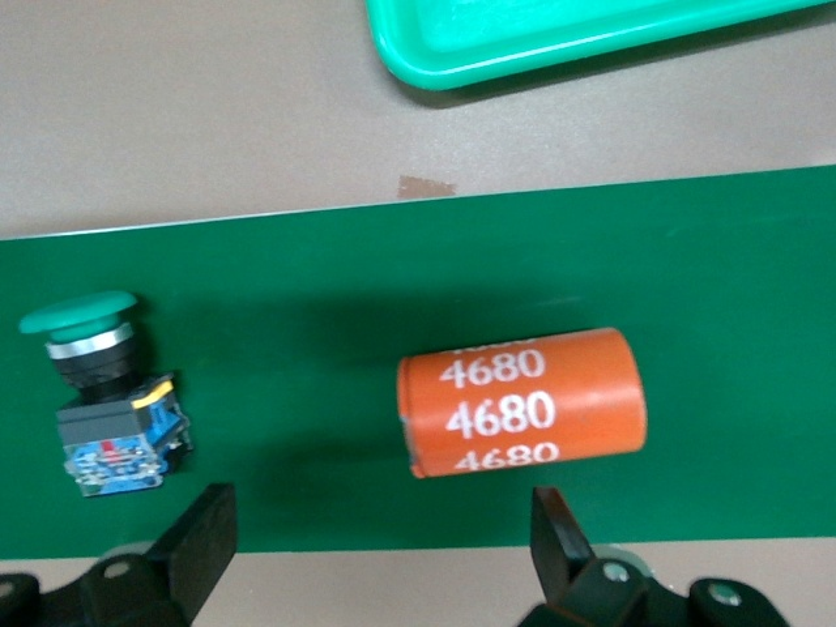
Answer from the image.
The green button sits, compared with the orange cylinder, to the left in the photo.
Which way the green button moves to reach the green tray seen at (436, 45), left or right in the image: right.
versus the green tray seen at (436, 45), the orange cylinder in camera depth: closer
